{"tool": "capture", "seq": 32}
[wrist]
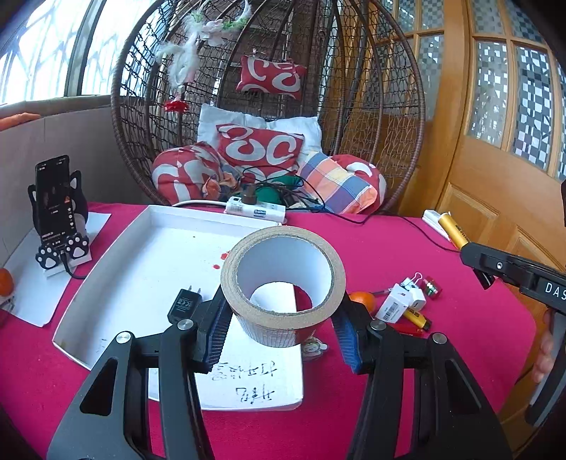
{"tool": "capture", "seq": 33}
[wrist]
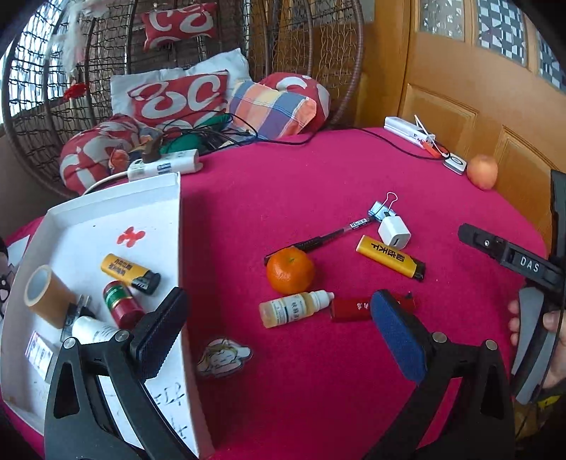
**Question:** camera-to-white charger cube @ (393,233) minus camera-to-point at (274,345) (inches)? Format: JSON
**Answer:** {"estimate_in": 2}

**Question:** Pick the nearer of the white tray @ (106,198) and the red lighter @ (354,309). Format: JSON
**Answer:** {"estimate": "red lighter"}

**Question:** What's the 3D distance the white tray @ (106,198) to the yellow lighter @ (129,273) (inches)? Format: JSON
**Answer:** {"estimate_in": 6}

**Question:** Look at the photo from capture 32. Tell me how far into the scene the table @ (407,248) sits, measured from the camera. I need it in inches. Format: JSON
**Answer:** {"estimate_in": 19}

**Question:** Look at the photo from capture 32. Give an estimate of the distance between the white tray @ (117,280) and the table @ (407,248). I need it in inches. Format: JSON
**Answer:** {"estimate_in": 23}

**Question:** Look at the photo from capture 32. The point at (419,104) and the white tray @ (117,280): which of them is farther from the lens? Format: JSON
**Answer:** {"estimate": "point at (419,104)"}

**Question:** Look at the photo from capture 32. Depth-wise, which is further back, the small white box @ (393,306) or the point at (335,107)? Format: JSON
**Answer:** {"estimate": "point at (335,107)"}

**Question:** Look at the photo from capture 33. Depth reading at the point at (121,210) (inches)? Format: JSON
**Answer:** {"estimate_in": 10}

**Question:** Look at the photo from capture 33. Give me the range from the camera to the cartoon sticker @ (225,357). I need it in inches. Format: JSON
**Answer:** {"estimate_in": 5}

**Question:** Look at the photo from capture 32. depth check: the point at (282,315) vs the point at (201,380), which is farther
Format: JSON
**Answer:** {"estimate": "point at (201,380)"}

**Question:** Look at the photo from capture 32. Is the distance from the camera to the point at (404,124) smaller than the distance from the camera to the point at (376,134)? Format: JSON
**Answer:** {"estimate": true}

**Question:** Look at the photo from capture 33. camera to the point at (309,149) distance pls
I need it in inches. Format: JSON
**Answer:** {"estimate_in": 16}

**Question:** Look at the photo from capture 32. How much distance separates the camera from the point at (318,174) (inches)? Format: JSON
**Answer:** {"estimate_in": 29}

